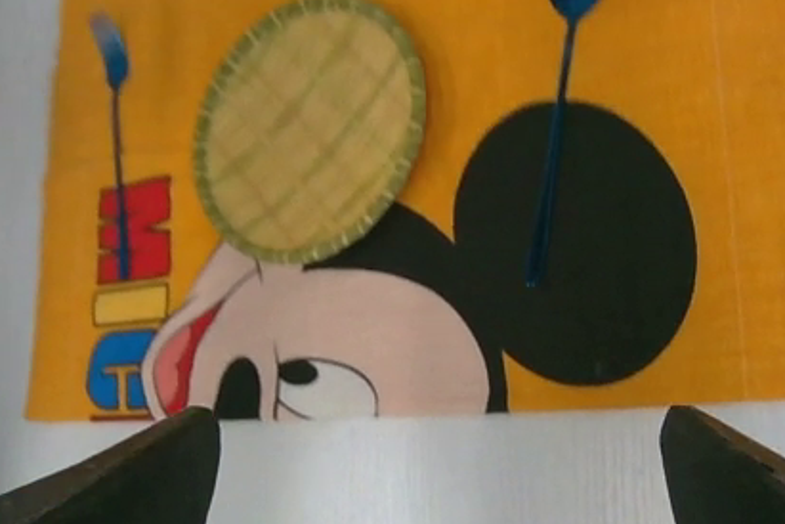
Q1. How big is the sideways gap from the hand to the orange cloth at (696, 46), and which way in inches? Roughly is fine. Number only. Count left as positive.
A1. -5

Q2. Estimate the left/right move needed to align the gripper with the woven plate at (314, 108). Report lengths in inches. Roughly is fine. Number only. Count left as positive.
A2. 4

Q3. In gripper-forward terms, how far away is the orange cloth at (696, 46) from the tips in inches? Roughly is fine. Number only.
A3. 11

Q4. How much does the wrist need to advance for the fingertips to be even with the woven plate at (314, 108) in inches? Roughly is fine. Number only.
A4. 13

